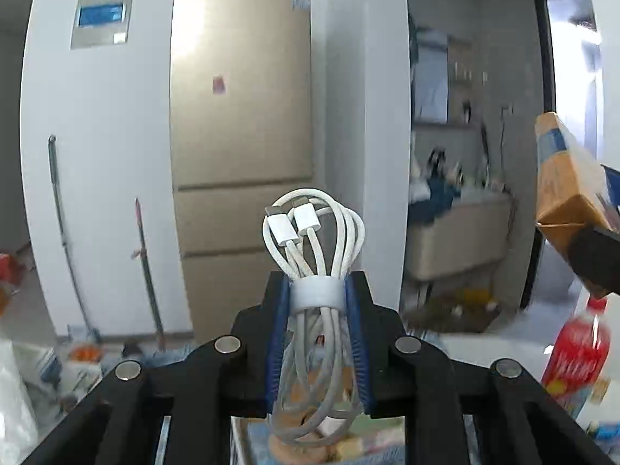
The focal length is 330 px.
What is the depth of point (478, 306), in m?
2.037
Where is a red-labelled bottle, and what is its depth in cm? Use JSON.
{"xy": [580, 351], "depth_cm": 30.0}
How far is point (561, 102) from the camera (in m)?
1.742
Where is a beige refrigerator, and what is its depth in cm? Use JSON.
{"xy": [240, 63], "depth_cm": 109.0}
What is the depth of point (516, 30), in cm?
174.7
